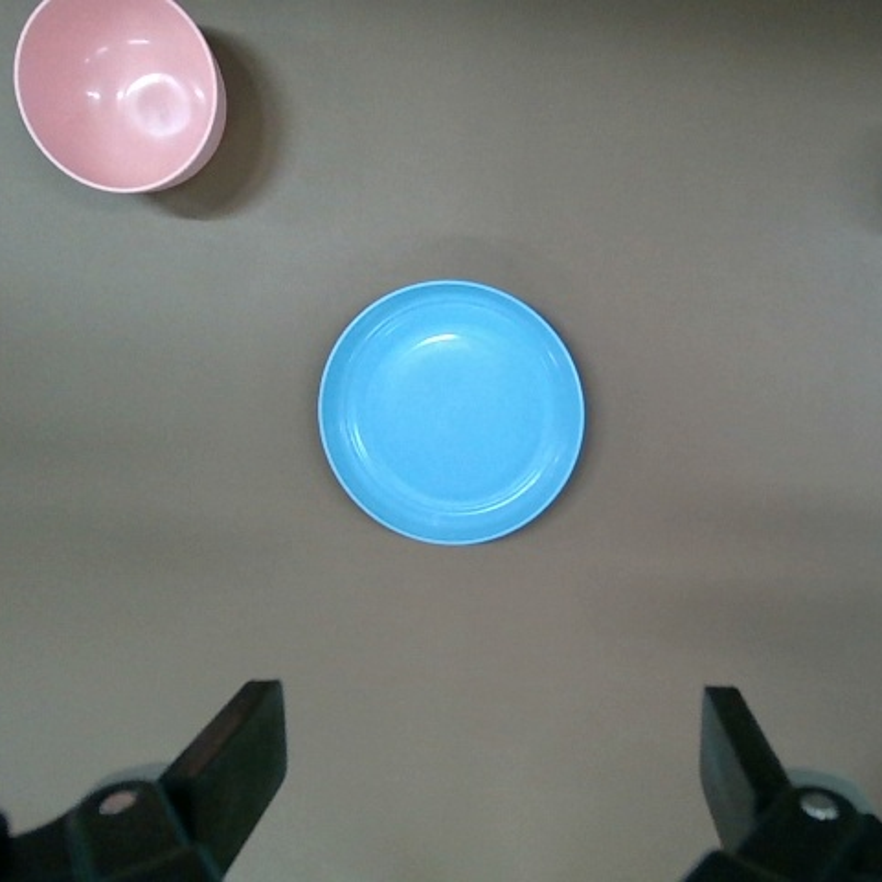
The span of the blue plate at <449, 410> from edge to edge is 203 mm.
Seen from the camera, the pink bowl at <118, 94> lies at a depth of 509 mm.
